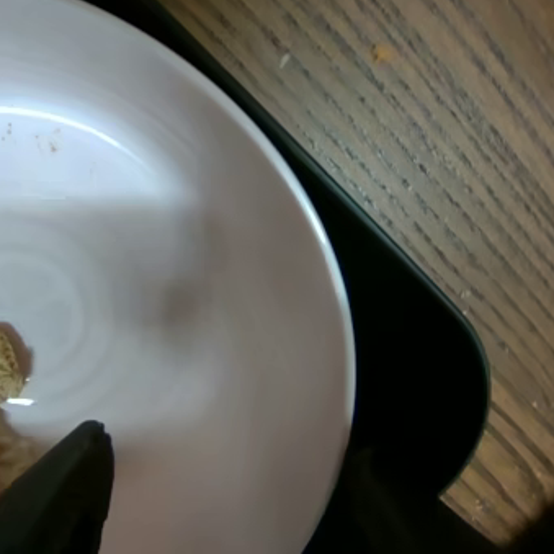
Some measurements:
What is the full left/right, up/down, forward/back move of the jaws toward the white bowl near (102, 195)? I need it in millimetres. Left 23 mm, up 37 mm, forward 32 mm
